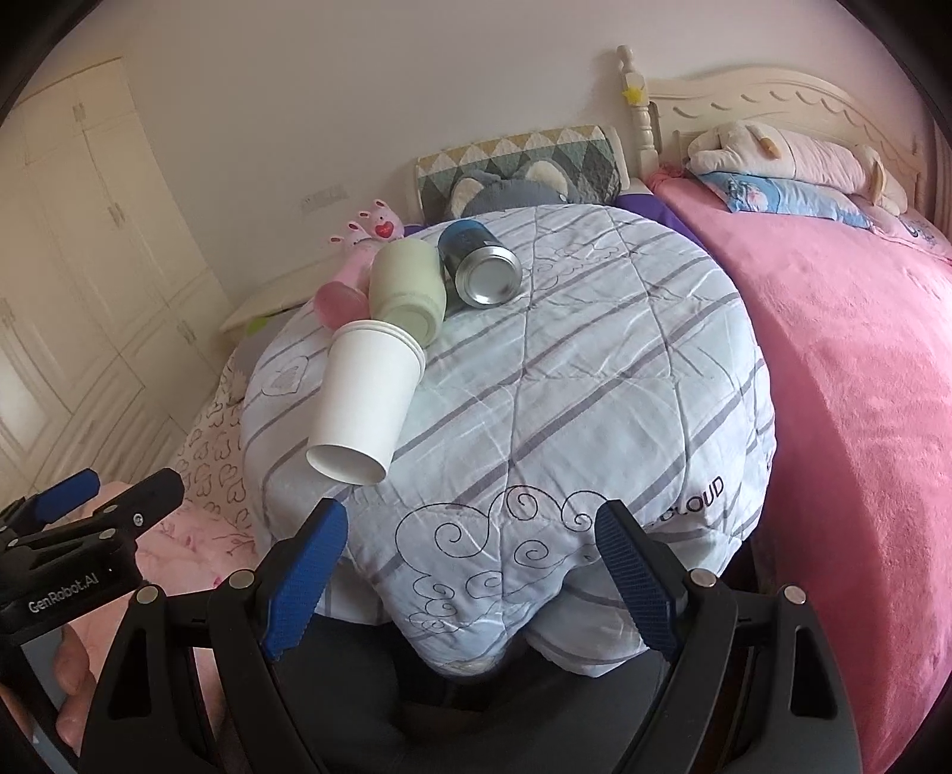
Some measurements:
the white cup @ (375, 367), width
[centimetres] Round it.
6 centimetres

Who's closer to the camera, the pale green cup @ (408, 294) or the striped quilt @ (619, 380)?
the striped quilt

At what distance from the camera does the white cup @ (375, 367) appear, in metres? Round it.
0.23 metres

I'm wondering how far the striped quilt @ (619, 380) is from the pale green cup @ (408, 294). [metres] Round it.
0.18 metres

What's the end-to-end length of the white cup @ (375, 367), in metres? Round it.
0.11 metres

